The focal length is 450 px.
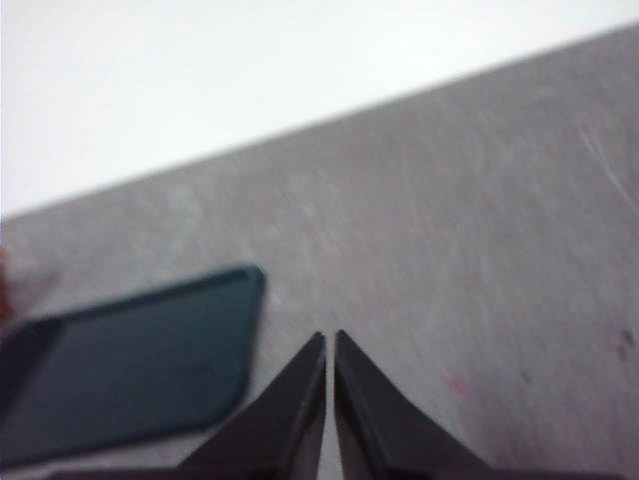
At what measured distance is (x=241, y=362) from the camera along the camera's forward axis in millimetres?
312

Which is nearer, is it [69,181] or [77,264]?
[77,264]

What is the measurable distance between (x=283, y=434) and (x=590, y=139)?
1.487 feet

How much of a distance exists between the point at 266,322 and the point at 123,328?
14.0cm

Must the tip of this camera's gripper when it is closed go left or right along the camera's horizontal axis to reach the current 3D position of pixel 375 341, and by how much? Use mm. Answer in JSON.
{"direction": "right", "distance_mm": 31}

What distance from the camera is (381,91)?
2.219ft

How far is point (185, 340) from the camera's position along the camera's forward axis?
353mm

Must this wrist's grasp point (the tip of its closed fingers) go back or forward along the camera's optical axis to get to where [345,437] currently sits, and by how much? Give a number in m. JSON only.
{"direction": "back", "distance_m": 0.023}

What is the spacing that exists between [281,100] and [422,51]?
0.715 feet

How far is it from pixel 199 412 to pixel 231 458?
0.24 m

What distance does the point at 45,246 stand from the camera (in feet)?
2.03

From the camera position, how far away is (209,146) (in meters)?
0.72

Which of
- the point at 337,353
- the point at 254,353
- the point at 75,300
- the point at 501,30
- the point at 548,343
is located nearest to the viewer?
the point at 337,353

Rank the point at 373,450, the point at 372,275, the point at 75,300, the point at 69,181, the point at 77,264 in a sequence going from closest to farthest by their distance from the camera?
the point at 373,450, the point at 372,275, the point at 75,300, the point at 77,264, the point at 69,181

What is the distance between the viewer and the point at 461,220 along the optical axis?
0.38m

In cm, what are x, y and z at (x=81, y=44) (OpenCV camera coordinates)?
(-34.7, -27.4, 63.7)

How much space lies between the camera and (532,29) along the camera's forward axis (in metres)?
0.64

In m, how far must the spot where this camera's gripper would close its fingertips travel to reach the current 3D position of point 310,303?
0.23

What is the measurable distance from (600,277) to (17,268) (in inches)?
25.43

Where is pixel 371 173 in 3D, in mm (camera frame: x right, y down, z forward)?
(50, -73, 504)

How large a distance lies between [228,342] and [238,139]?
17.64 inches

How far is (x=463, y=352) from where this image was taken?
270 mm

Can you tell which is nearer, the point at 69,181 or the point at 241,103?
the point at 241,103

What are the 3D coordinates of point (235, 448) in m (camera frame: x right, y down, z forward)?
(-0.014, 0.033, 0.071)

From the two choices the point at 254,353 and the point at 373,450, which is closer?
the point at 373,450

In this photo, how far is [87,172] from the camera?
2.421 ft

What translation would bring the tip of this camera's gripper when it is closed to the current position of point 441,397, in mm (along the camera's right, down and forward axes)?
(62, 58, 127)
